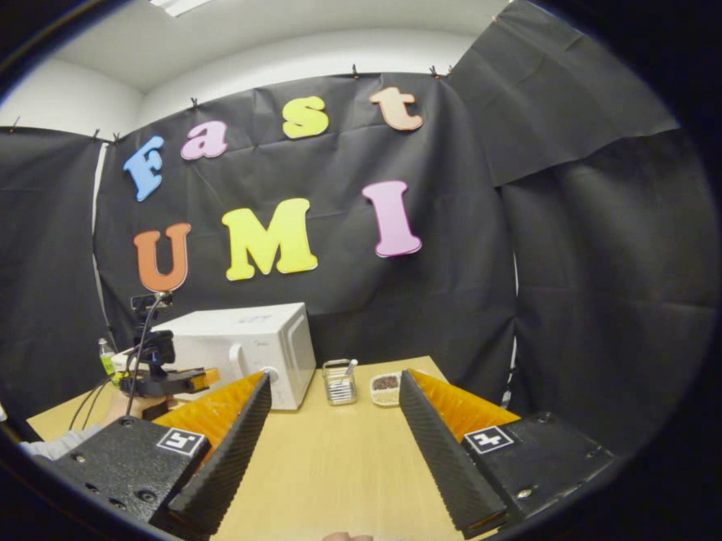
Tell me the distance from the camera to pixel 447,295. In centimetres, please. Round it. Answer: ~87 cm
Quick check: how far is pixel 447,295 from pixel 171,267? In centimetres, please. Round it. Answer: ~103 cm
For this image, determine the depth of pixel 129,276. In centimetres, please. Round it. Answer: ~76 cm
If I drew a straight line from pixel 198,287 to pixel 192,95, how long would it be? In centimetres, please. Round it. Answer: ~106 cm
How far does pixel 192,95 lie from the point of view of this shot? In centimetres, please. Round it. Answer: ~78 cm
Need depth of pixel 171,267 from the camera. In centimetres, please. Round it. Answer: ~82 cm
